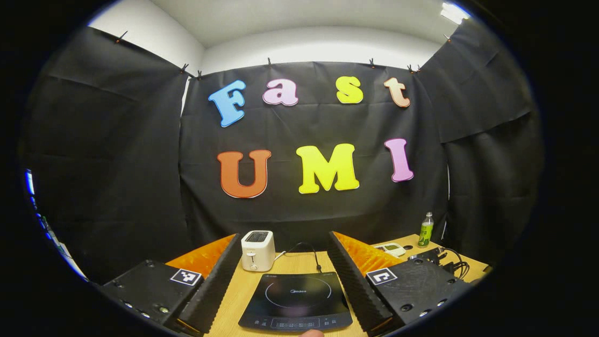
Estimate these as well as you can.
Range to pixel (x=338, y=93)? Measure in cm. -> About 102.1 centimeters
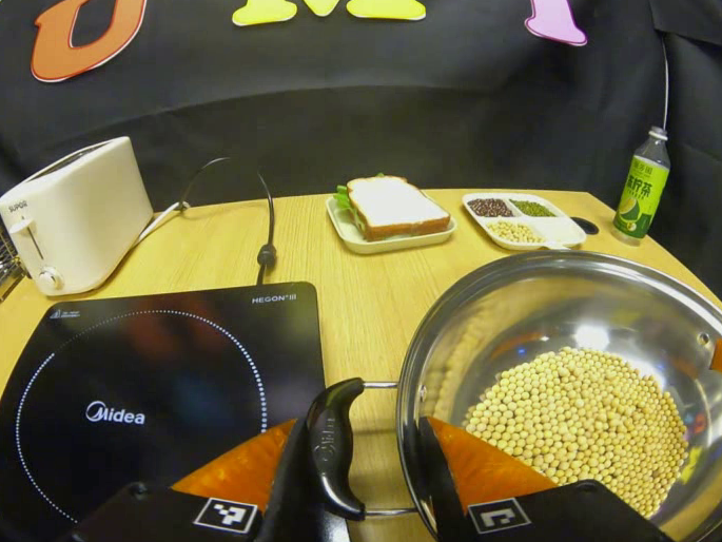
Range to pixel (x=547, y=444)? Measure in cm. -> About 15.4 centimeters
